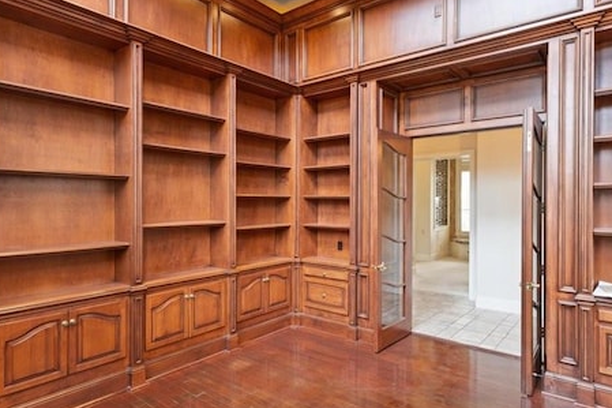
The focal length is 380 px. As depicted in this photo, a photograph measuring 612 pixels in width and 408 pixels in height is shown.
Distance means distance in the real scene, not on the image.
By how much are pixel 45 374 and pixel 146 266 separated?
3.65 ft

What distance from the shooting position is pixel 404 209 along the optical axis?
437 centimetres

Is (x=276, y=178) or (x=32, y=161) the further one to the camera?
(x=276, y=178)

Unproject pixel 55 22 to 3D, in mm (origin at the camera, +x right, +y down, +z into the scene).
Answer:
(-1833, -1335, 2955)

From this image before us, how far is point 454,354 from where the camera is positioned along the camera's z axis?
3796 mm

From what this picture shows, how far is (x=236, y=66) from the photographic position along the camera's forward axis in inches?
159

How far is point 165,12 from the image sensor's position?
3700mm

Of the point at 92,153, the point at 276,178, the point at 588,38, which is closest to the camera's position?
the point at 588,38

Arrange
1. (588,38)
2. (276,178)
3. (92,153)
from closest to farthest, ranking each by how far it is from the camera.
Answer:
(588,38), (92,153), (276,178)

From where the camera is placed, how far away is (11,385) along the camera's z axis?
108 inches

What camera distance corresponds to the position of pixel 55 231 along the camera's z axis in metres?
3.17

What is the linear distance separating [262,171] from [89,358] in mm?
2580

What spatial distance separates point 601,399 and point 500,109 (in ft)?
8.42

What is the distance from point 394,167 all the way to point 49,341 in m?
3.42

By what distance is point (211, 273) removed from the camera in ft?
12.9

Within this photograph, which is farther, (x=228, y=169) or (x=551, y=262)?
(x=228, y=169)

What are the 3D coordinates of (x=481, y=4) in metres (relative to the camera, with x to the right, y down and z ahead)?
(1.59, -1.79, 3.34)

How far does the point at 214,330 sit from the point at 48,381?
1.42m

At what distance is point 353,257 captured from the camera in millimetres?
4229

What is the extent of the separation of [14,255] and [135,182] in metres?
0.96

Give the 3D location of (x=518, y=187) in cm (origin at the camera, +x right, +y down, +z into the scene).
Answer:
(298, -23, 514)

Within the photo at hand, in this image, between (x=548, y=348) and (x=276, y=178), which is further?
(x=276, y=178)

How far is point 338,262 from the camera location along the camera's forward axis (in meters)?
4.47
